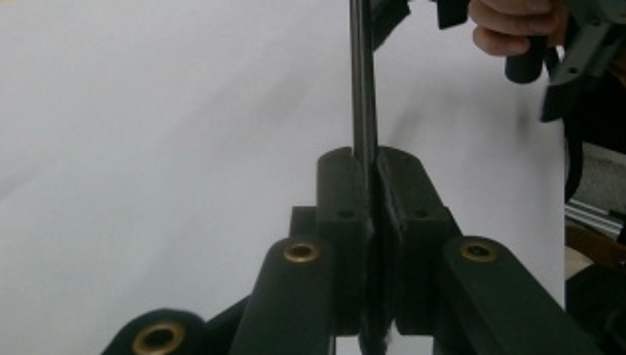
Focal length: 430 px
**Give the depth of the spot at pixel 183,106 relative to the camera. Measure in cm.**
30.9 centimetres

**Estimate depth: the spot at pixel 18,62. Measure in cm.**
32.0 centimetres

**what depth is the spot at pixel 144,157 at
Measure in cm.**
26.5 centimetres

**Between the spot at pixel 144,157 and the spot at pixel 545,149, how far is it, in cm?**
29.4 centimetres

